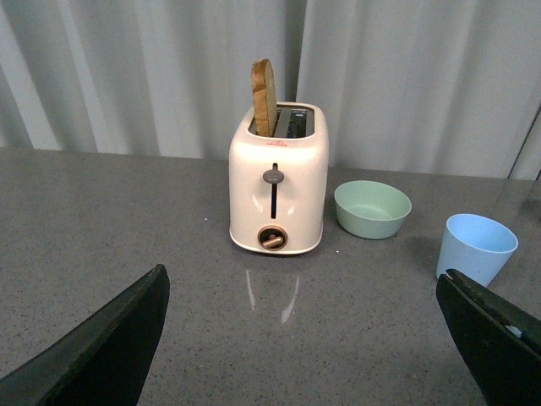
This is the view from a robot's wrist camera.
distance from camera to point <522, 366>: 7.1 cm.
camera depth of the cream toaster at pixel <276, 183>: 38.1 cm.
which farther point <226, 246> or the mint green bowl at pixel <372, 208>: The mint green bowl at pixel <372, 208>.
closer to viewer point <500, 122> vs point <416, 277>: Point <416, 277>.
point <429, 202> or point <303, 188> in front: Point <303, 188>.
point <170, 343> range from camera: 35.2 cm.
